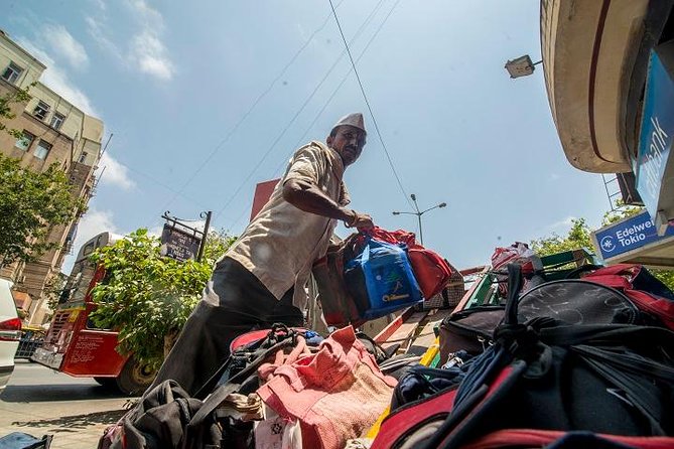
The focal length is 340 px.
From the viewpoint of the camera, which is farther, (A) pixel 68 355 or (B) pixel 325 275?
(A) pixel 68 355

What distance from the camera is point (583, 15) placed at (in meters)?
1.73

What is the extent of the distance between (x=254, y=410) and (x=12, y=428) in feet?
17.4

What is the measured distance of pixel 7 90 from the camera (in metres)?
26.6

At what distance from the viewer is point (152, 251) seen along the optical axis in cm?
564

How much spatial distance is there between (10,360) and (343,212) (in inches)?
231

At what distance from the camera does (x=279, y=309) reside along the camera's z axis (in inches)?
87.0

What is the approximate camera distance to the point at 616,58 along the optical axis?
6.56ft

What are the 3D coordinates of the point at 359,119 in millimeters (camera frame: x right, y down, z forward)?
(183, -867, 2832)

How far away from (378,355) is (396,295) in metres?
0.44

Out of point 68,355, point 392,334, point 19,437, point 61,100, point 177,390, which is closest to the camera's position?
point 177,390

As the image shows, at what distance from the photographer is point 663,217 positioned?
2123 mm

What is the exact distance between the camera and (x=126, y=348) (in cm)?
550

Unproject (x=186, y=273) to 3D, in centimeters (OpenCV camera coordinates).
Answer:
(-241, 78, 551)

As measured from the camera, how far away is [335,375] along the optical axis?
121 cm

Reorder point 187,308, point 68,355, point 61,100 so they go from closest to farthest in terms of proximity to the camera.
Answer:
1. point 187,308
2. point 68,355
3. point 61,100

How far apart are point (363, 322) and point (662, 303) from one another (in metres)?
1.59

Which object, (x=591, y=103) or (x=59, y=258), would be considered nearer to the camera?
(x=591, y=103)

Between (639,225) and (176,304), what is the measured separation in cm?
723

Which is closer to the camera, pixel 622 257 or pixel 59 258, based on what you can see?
pixel 622 257

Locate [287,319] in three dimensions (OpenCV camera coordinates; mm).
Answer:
(-324, 625, 2258)

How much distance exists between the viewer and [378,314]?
2.23 meters

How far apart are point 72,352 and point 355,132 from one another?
7.52 m
